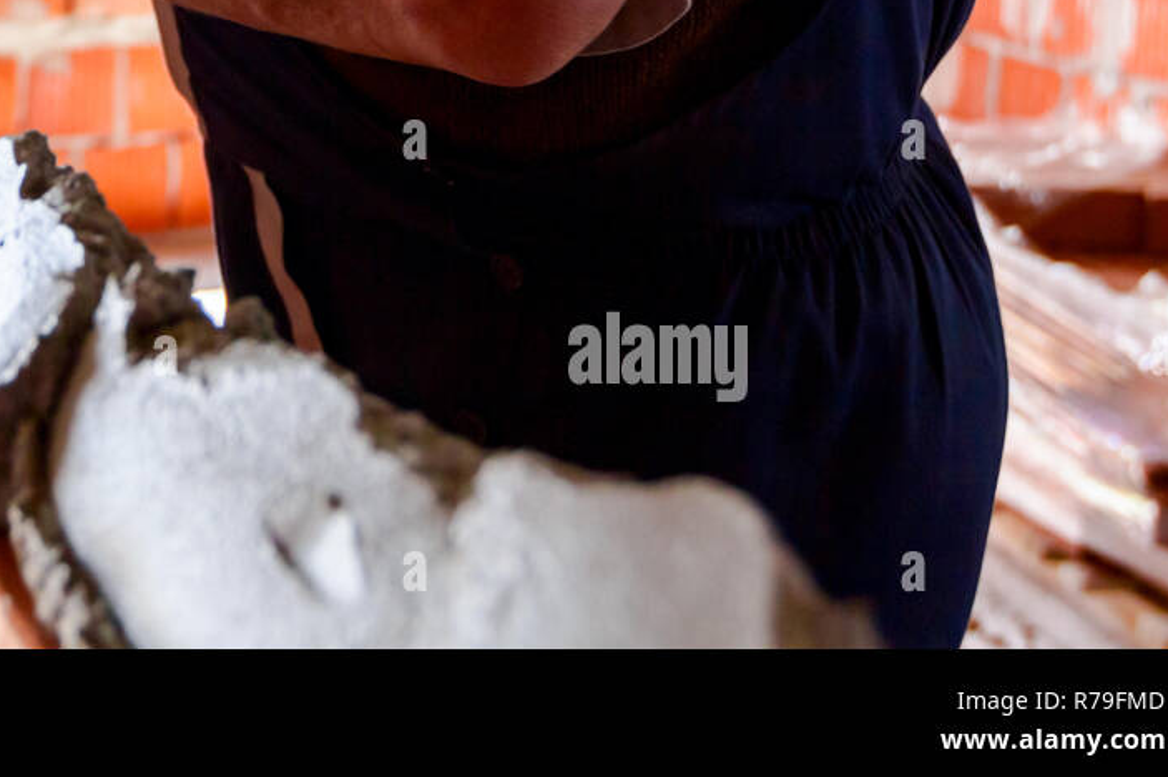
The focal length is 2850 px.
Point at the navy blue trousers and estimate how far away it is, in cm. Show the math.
Position in the image: (813, 367)
Edges: (223, 251), (1001, 432)
Size in the image = sqrt((1001 - 223)^2 + (432 - 251)^2) = 799 px
Actual size: about 32.6 cm
Distance = focal length * actual size / size in the image = 2850 * 32.6 / 799 = 116.3 cm
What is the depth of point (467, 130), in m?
1.122
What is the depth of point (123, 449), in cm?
78.5
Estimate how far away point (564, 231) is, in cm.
113.1
